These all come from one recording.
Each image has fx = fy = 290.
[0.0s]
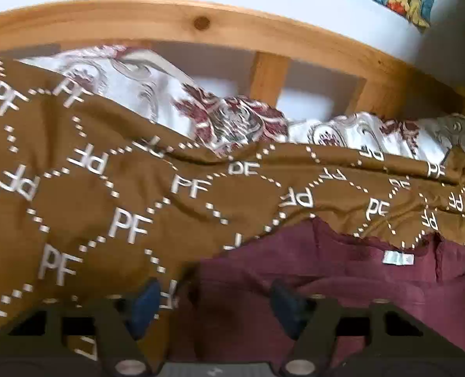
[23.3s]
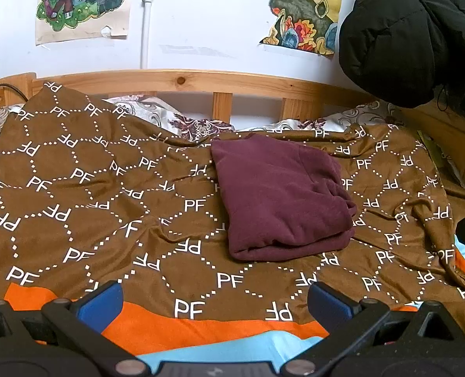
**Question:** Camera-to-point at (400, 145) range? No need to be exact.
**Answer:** 22 inches

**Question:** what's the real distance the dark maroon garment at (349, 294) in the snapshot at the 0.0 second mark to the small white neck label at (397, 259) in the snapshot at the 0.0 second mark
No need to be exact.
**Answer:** 3 inches

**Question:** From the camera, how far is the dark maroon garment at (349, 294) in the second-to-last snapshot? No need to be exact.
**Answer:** 9 inches

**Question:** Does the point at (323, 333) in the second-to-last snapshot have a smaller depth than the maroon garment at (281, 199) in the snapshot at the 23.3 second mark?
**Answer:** yes

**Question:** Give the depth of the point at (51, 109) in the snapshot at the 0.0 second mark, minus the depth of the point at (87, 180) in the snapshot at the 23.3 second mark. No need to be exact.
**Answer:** -8 inches

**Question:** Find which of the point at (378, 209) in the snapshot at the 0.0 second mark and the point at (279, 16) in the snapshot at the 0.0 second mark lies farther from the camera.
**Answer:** the point at (279, 16) in the snapshot at the 0.0 second mark

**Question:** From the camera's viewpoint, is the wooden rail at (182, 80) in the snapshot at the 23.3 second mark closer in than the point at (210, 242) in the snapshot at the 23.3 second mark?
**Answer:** no

